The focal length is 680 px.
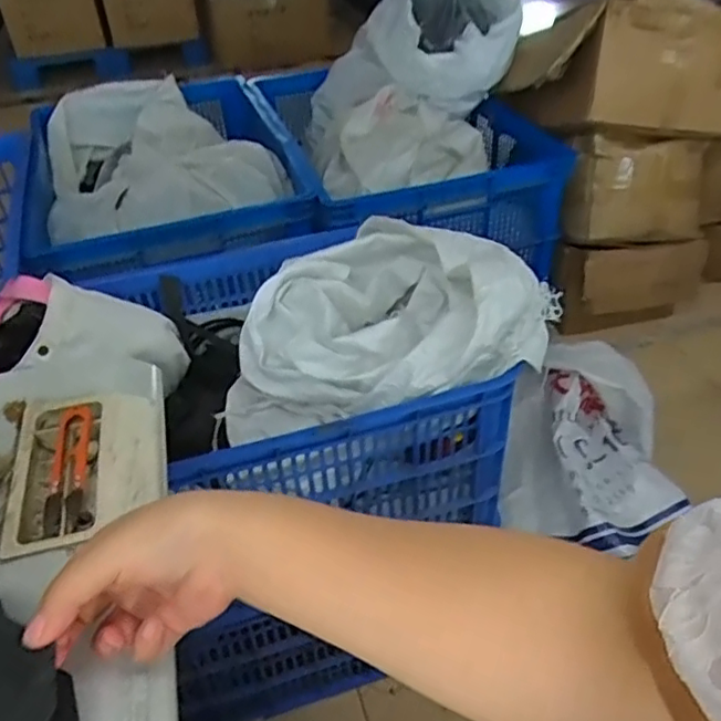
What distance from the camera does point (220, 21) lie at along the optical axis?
2617 mm

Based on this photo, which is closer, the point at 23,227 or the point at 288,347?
the point at 288,347

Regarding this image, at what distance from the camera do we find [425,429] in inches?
29.97

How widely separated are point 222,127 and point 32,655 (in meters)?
1.538

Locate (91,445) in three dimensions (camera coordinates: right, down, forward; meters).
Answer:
(-0.209, 0.066, 0.530)

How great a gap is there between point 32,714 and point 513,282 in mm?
599

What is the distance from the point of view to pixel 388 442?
780 mm

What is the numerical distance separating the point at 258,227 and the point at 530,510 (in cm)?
71.0

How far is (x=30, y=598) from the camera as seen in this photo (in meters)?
0.420

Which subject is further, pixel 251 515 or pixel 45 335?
pixel 45 335

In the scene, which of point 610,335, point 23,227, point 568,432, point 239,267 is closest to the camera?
point 239,267

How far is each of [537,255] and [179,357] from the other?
85.9cm

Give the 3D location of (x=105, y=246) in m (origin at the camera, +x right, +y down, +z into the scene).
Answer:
(-0.456, -0.205, 1.224)

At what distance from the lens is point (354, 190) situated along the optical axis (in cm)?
138.4

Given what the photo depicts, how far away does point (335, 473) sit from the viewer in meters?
0.772

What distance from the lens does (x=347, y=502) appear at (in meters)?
0.796

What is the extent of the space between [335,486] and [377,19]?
106.5 centimetres

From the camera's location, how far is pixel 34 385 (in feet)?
1.943

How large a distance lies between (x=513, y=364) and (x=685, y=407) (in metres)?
0.841

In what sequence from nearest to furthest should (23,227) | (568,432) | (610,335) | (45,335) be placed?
(45,335)
(568,432)
(23,227)
(610,335)

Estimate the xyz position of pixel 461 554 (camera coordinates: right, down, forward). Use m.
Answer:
(0.050, 0.096, 0.337)

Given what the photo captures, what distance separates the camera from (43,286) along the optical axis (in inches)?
28.48

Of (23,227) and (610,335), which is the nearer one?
(23,227)
